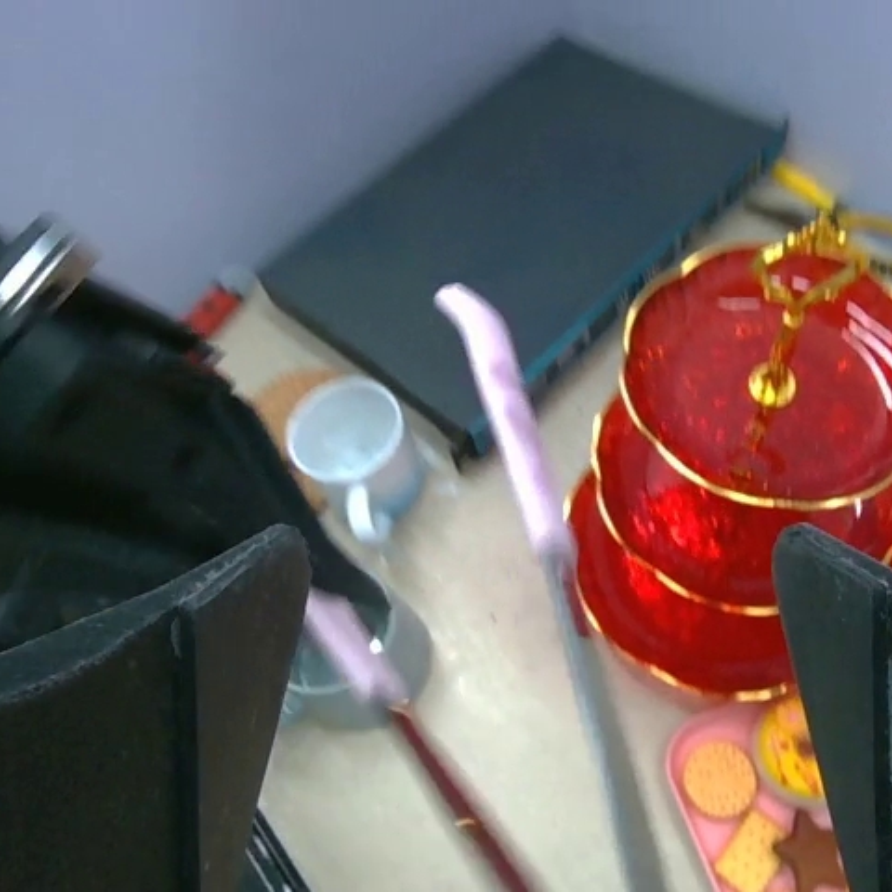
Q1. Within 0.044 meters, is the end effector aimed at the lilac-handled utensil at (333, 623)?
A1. no

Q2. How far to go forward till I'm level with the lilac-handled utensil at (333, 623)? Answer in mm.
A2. 19

